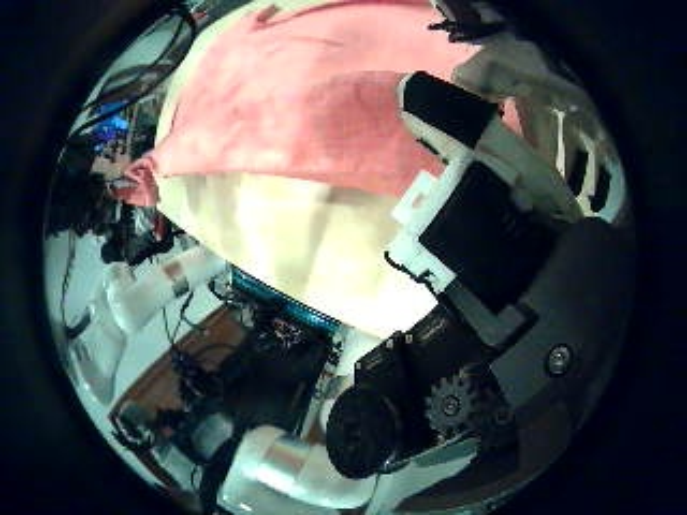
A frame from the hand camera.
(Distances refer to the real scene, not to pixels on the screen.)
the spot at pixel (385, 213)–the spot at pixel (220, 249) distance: 34.9 cm
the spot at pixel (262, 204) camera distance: 23.5 cm
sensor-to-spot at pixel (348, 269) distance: 23.0 cm
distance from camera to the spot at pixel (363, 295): 23.9 cm
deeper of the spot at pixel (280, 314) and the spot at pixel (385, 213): the spot at pixel (280, 314)
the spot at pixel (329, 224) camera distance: 21.4 cm
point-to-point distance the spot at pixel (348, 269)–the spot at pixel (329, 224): 6.9 cm
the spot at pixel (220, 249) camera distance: 31.3 cm
